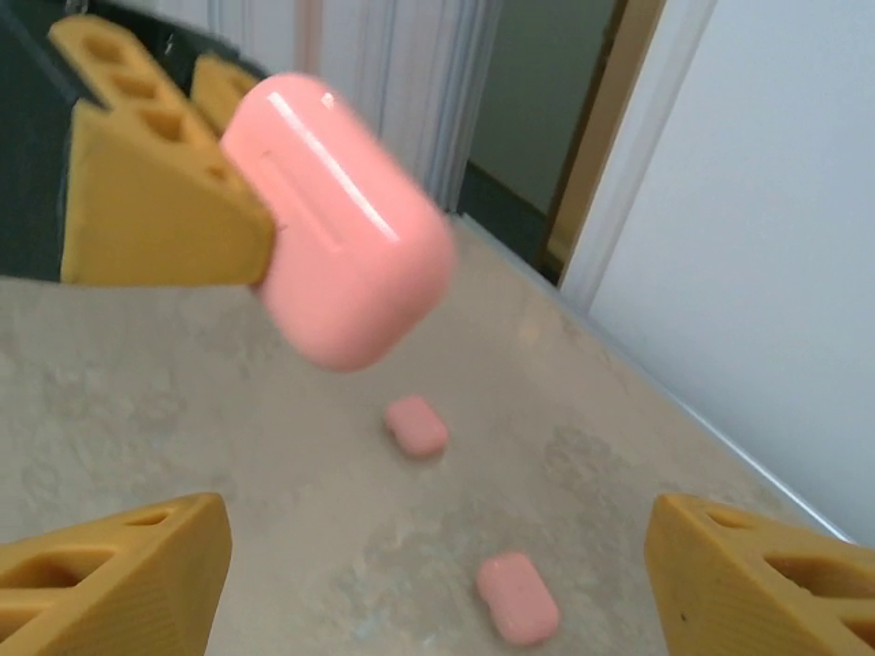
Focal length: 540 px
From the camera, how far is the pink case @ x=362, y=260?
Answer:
~9.9 cm
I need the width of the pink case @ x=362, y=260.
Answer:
~3.2 cm
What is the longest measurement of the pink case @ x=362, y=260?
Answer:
~5.8 cm
